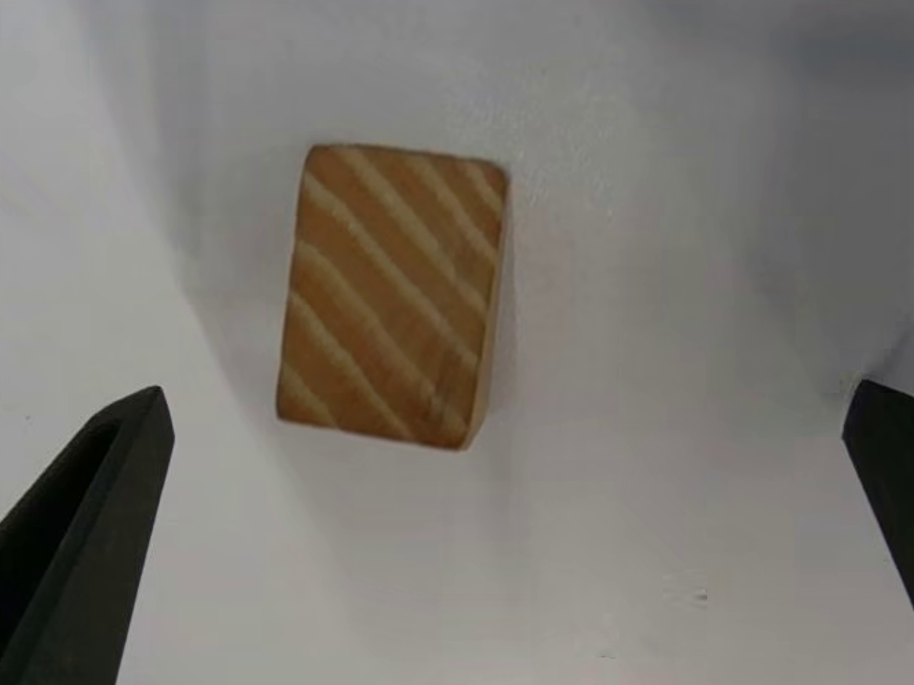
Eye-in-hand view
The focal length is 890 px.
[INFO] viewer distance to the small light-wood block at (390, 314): 11.1 cm
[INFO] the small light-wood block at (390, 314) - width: 2.6 cm
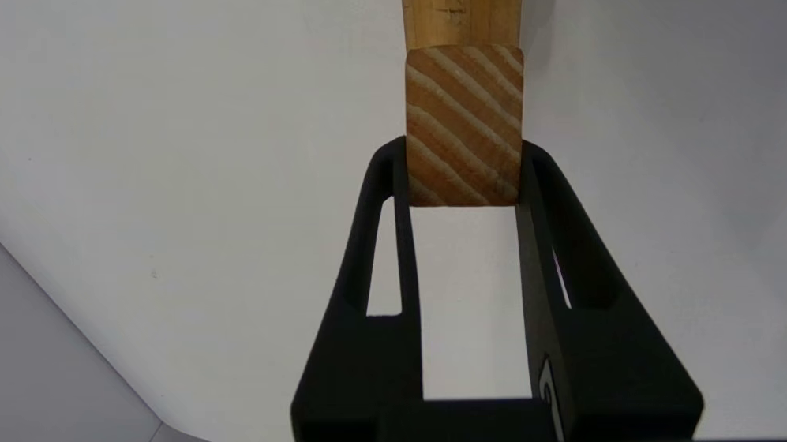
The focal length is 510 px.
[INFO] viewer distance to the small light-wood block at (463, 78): 10.6 cm
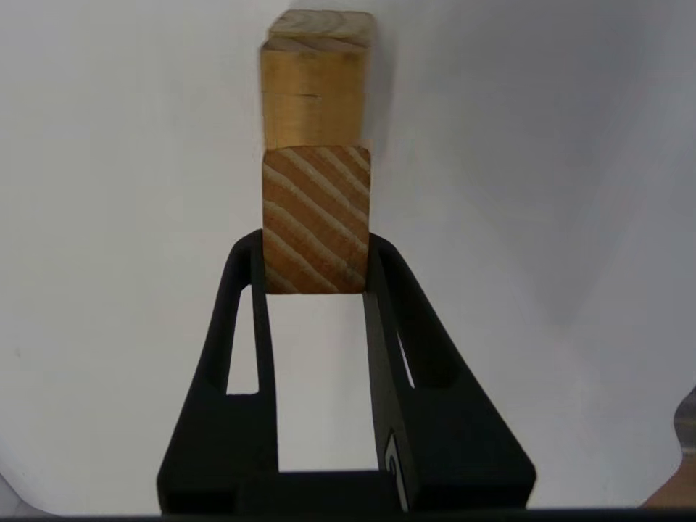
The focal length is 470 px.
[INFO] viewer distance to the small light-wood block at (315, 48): 12.7 cm
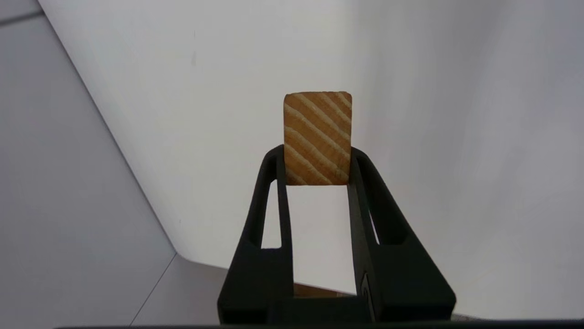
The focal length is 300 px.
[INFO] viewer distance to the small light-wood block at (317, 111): 10.8 cm
